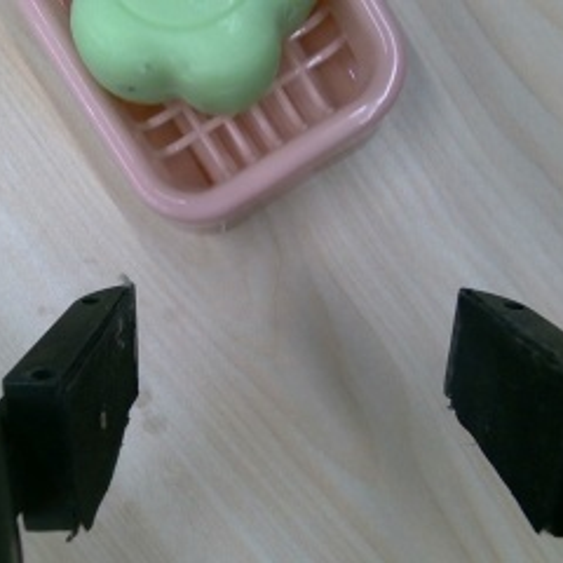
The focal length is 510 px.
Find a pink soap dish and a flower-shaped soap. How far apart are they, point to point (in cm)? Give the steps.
Pink soap dish: at (207, 165), depth ~ 16.2 cm
Flower-shaped soap: at (165, 50), depth ~ 12.0 cm
Offset across the image ~ 1.9 cm
Depth offset = 16.2 - 12.0 = 4.2 cm
Total distance = sqrt(offset across the image**2 + depth offset**2) = sqrt(1.9**2 + 4.2**2) = 4.6 cm
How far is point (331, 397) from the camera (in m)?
0.17
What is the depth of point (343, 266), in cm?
17.3
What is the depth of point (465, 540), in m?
0.18
